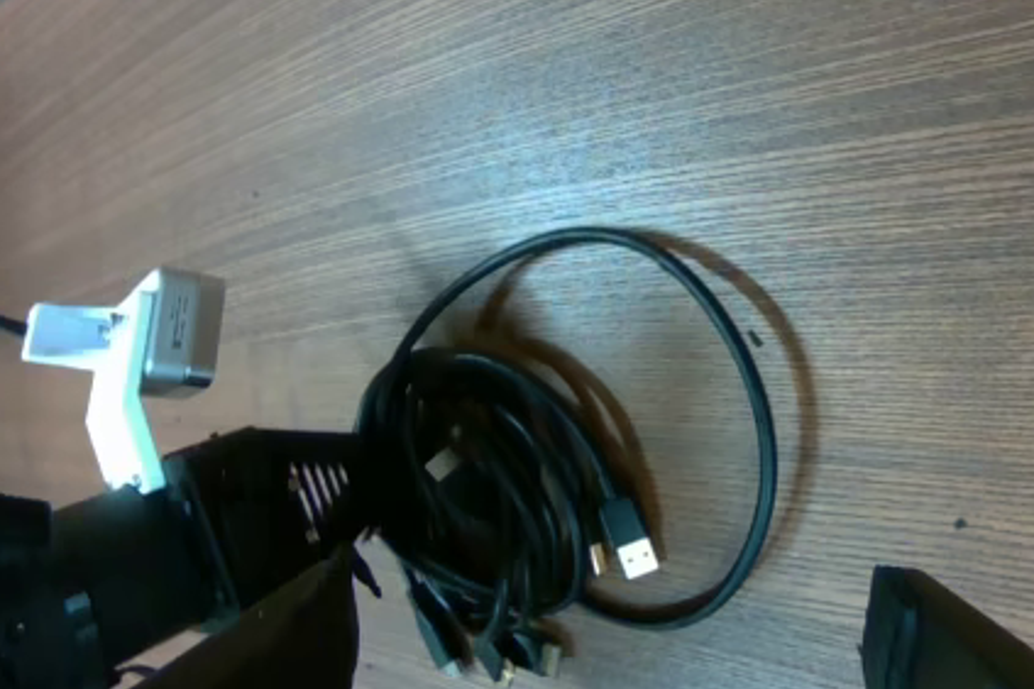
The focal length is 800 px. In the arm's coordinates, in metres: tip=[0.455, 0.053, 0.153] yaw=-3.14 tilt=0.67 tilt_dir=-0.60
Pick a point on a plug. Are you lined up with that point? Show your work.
Plug: at (627, 536)
Where the gripper would land if lowered straight down: (930, 403)
Error right in the picture ≈ -0.102 m
Error up in the picture ≈ -0.059 m
Picture right, in the arm's axes = (cos(yaw), sin(yaw)) = (cos(-3.14), sin(-3.14)) = (-1.000, -0.002)
Picture up, in the arm's axes = (-sin(yaw), cos(yaw)) = (0.002, -1.000)
Move = error right × picture right + error up × picture up = -0.102 × (-1.000, -0.002) + (-0.059) × (0.002, -1.000) = (0.102, 0.059) m
Target = tip + move = (0.455, 0.053) + (0.102, 0.059) = (0.557, 0.112) m
Distance to move = √(0.102² + 0.059²) = 0.118 m
Lined up (within 0.02 m)? 0.118 ≥ 0.02, so no
